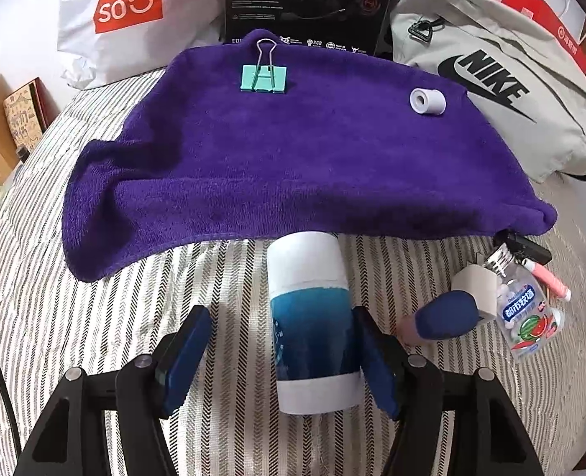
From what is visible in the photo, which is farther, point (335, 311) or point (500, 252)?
point (500, 252)

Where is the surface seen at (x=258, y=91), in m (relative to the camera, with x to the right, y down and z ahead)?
(-0.030, -0.138, 0.212)

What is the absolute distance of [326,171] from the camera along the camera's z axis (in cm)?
16.9

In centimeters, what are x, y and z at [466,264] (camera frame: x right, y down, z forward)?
(12.4, 1.8, 15.2)

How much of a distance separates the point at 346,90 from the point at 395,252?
0.182 meters

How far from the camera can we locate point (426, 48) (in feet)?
0.783

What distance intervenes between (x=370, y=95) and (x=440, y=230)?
170 mm

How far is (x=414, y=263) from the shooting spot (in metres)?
0.146

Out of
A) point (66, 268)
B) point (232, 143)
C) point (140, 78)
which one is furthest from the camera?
point (140, 78)

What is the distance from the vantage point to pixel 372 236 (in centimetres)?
15.1

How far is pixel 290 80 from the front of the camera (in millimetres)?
230

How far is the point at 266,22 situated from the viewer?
0.816ft

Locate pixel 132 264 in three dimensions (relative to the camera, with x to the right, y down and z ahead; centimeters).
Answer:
(-9.3, 1.5, 12.7)

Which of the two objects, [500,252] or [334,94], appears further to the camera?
[334,94]

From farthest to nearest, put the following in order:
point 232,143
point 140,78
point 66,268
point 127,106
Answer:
point 140,78 > point 127,106 > point 232,143 > point 66,268

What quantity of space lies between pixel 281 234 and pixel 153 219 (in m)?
0.070

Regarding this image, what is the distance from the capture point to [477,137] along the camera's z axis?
8.30 inches

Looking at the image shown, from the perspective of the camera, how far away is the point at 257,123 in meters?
0.187

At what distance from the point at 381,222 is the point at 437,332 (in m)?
0.067

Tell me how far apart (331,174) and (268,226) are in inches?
2.51

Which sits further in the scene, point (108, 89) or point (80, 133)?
point (108, 89)

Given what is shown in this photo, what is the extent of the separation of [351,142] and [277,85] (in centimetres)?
9.3

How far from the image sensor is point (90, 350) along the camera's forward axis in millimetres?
99
